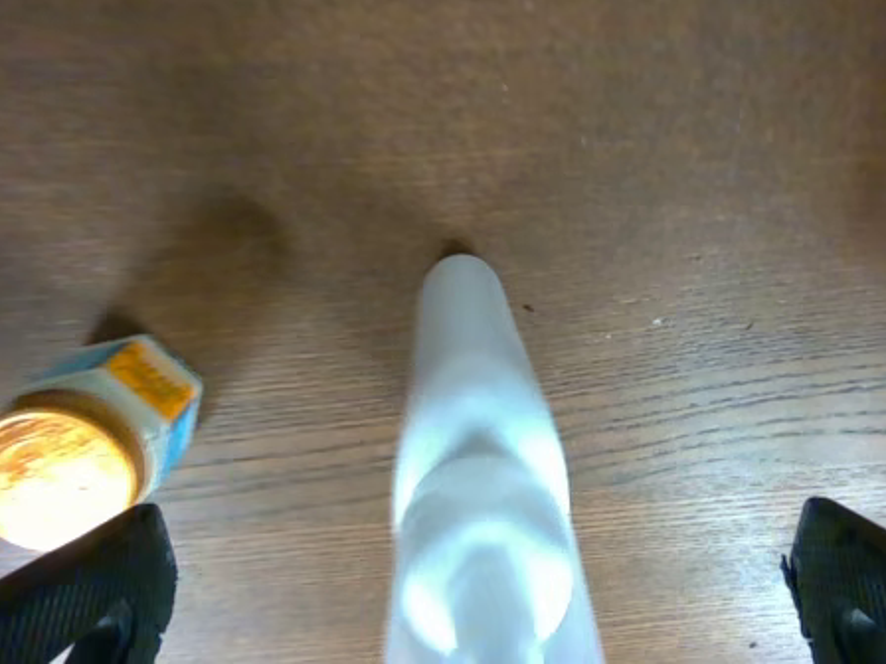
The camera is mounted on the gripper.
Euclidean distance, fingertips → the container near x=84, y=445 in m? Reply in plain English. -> 0.113 meters.
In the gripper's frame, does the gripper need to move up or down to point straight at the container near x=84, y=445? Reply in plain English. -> You'd move down.
